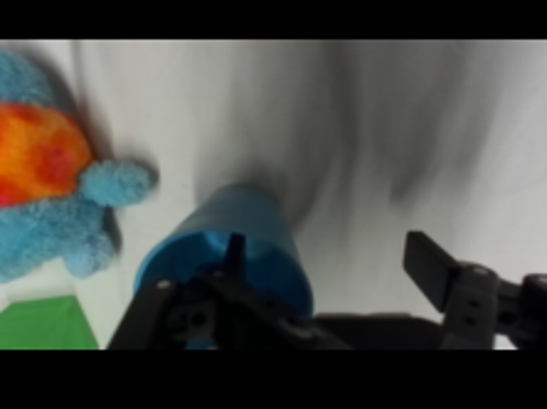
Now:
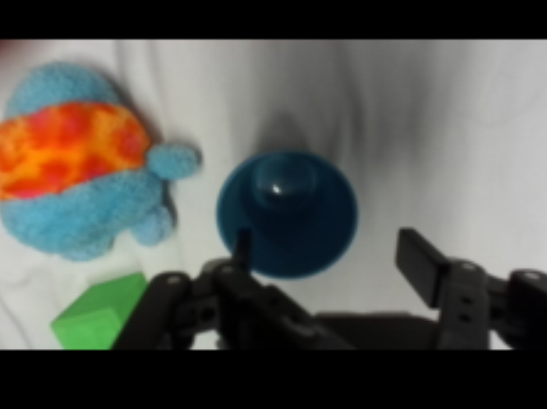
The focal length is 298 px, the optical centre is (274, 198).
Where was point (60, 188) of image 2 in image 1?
out of view
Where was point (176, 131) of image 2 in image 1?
[129, 146]
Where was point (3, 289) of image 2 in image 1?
out of view
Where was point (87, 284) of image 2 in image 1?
[8, 301]
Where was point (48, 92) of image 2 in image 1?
out of view
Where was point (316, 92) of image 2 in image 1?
[304, 124]
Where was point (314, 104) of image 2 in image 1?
[299, 138]
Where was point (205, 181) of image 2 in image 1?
[159, 206]
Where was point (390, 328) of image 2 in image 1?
on the gripper
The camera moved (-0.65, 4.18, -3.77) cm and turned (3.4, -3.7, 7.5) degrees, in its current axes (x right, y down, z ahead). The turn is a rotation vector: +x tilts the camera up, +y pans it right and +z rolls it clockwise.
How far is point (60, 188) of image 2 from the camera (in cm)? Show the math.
Match in image 1: out of view, so can't triangulate
Depth by eye ~ 18.1 cm
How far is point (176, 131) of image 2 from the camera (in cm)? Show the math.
Match in image 1: (129, 146)
Lens distortion: small
Without the rotation = (129, 146) rotated by (-3.4, 3.7, -7.5) degrees = (149, 183)
Shift in y = 183 - 131 = 52 px
Pixels from centre = 183 - 198 = -15 px
Depth = (focal length * move down - pixels from centre * move ahead) / shift = (298 * 4.18 - (-15) * (-3.77)) / 52 = (1245.64 - 56.55) / 52 = 1189.09 / 52 = 22.9 cm
